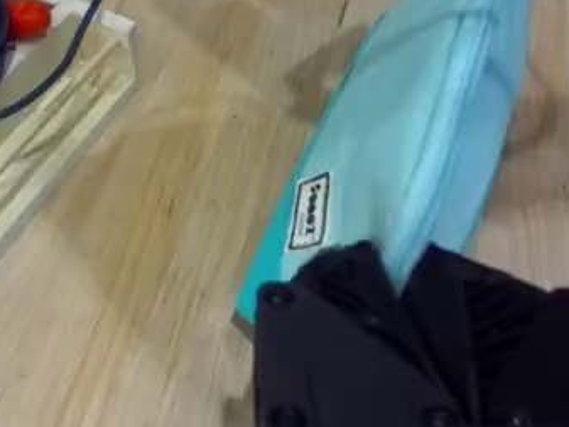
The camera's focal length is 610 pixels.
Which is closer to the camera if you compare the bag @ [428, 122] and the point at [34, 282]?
That's the bag @ [428, 122].

